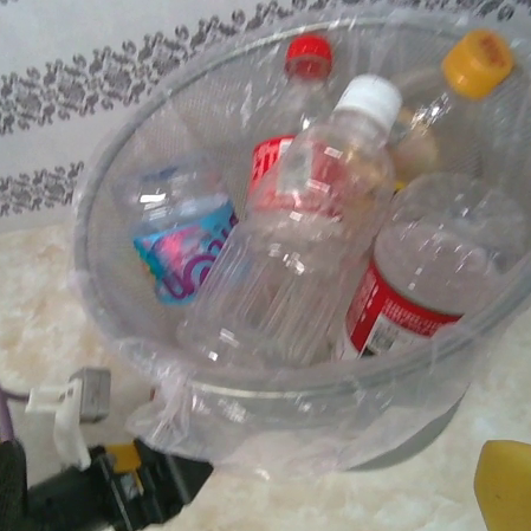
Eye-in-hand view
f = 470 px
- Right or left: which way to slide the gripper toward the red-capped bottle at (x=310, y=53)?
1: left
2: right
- 2: right
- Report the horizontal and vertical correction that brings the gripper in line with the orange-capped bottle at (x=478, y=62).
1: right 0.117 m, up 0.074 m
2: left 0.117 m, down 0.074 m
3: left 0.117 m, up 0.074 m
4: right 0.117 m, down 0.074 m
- 1: right 0.117 m, up 0.074 m
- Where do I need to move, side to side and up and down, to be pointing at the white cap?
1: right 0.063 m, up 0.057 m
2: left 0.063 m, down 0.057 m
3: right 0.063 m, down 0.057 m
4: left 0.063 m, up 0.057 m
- 1: right 0.063 m, up 0.057 m
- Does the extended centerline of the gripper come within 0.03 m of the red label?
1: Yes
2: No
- 2: No
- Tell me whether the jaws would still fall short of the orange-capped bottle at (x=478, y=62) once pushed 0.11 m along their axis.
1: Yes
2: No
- 1: Yes
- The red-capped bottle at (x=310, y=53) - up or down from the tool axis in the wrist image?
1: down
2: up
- 2: up
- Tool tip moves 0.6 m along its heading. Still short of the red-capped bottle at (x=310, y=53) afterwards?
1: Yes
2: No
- 2: No
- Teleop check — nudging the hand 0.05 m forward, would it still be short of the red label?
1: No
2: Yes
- 2: Yes
